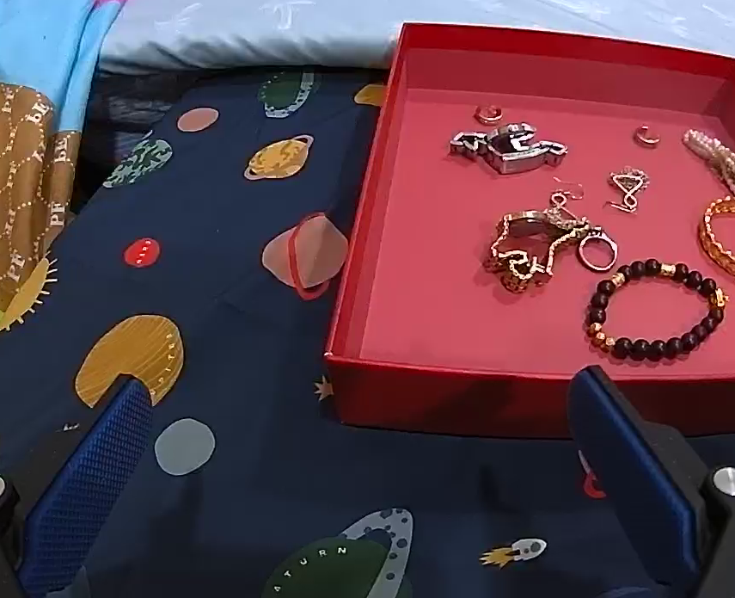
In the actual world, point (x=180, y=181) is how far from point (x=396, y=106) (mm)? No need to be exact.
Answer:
It comes to 133 mm.
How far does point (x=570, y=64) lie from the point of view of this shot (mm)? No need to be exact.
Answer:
Around 299 mm.
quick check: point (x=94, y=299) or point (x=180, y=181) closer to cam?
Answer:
That would be point (x=94, y=299).
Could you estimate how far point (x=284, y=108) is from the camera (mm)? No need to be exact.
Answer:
Roughly 333 mm.
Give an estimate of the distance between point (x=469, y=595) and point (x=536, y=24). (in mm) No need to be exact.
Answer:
~344 mm
